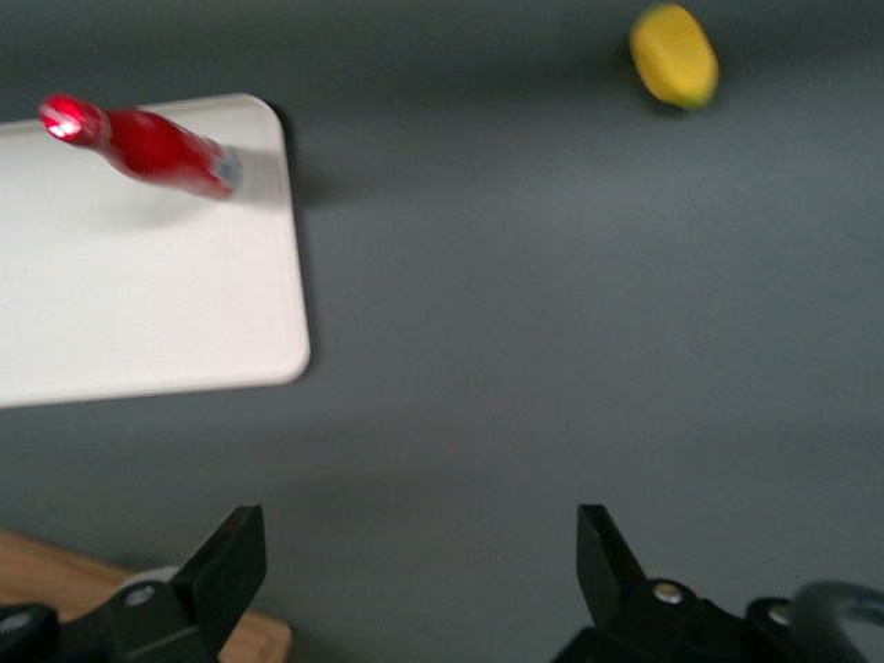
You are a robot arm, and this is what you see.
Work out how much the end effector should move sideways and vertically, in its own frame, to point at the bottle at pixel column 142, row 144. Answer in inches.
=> left 8.3 in, up 6.2 in
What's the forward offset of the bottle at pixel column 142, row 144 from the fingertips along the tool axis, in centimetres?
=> about 24.5 cm
